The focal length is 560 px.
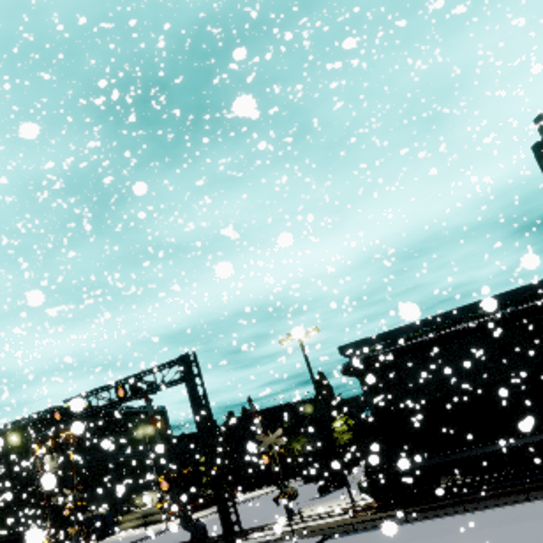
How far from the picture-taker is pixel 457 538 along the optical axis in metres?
16.8

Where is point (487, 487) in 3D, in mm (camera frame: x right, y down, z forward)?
(9091, 9663, 26490)

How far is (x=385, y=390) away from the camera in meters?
46.1

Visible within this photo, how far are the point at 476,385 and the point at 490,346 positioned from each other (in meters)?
2.98

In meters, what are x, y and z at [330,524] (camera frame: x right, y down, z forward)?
(2.41, 11.42, 25.40)

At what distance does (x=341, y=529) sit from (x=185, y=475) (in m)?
6.64

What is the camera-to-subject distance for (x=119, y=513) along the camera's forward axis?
2451 inches

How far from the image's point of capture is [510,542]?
49.4 ft

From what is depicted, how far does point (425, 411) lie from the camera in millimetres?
27905

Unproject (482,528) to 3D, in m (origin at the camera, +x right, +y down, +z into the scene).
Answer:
(6.45, 8.31, 19.13)

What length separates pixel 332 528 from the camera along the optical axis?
23.9m

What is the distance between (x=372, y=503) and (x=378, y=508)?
223cm

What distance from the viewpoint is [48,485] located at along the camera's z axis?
4.83 m

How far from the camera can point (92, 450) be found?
62522mm

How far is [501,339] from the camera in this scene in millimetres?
43912
